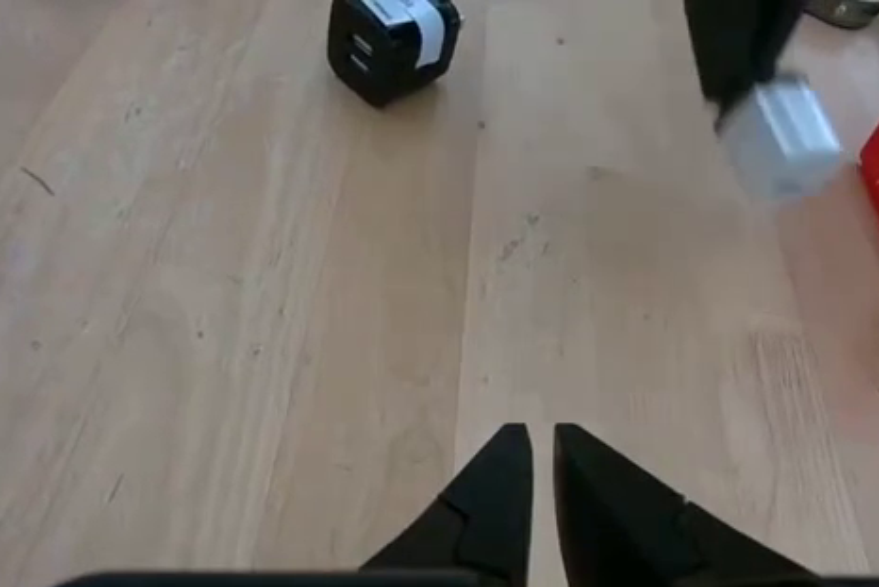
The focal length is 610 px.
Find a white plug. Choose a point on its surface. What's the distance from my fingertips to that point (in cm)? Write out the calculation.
Where the fingertips would meet: pixel (539, 446), depth ≈ 10.9 cm
White plug: pixel (779, 138), depth ≈ 20.8 cm
Ahead = object depth - fingertip depth = 20.8 - 10.9 = 9.9 cm
Right of the fingertips ≈ 9.2 cm
Down from the fingertips ≈ -8.8 cm
Straight-line distance = sqrt(ahead^2 + right^2 + down^2) = sqrt(9.9^2 + 9.2^2 + (-8.8)^2) = 16.1 cm
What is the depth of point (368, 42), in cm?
21.8
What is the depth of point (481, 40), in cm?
28.0
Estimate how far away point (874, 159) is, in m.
0.309
